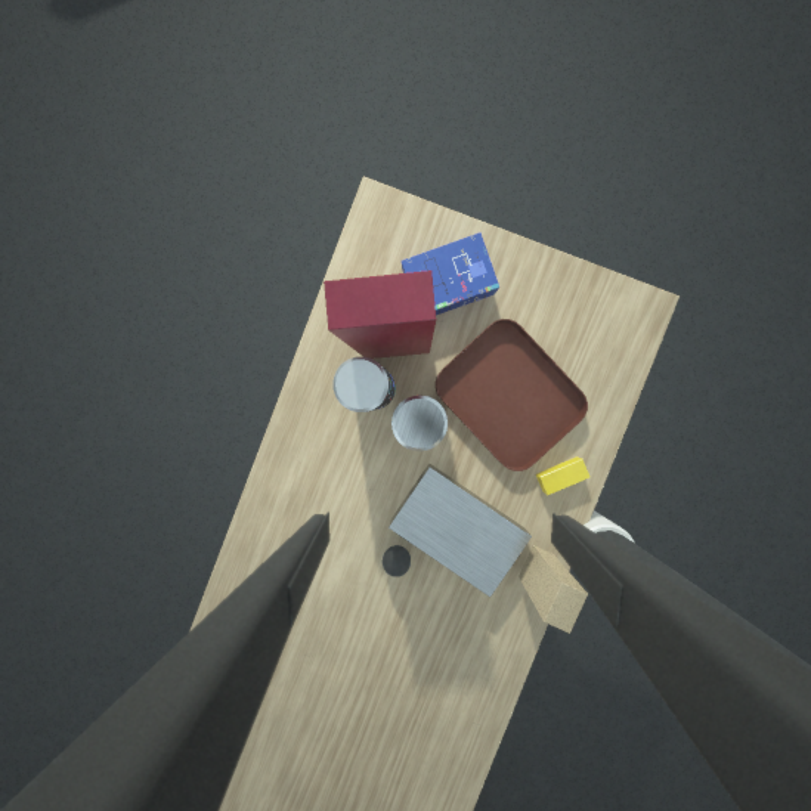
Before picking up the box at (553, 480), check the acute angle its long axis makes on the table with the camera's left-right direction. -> About 23°
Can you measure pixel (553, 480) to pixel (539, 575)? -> About 13.0 cm
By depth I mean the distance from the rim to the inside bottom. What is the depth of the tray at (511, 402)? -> About 1.7 cm
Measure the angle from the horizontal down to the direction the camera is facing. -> About 87°
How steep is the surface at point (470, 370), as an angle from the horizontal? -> About 0°
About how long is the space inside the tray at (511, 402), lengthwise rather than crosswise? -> About 19.1 cm
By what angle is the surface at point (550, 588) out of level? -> About 89°
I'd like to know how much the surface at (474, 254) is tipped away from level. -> About 0°
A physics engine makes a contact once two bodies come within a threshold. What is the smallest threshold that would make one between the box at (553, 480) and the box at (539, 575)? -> About 8.3 cm
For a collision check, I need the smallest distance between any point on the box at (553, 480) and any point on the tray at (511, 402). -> About 1.9 cm
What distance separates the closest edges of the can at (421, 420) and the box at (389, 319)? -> About 6.4 cm
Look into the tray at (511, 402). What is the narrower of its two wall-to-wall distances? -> About 15.5 cm
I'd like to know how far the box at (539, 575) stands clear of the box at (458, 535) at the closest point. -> About 2.5 cm
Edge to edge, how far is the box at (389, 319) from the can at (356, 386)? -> About 1.2 cm
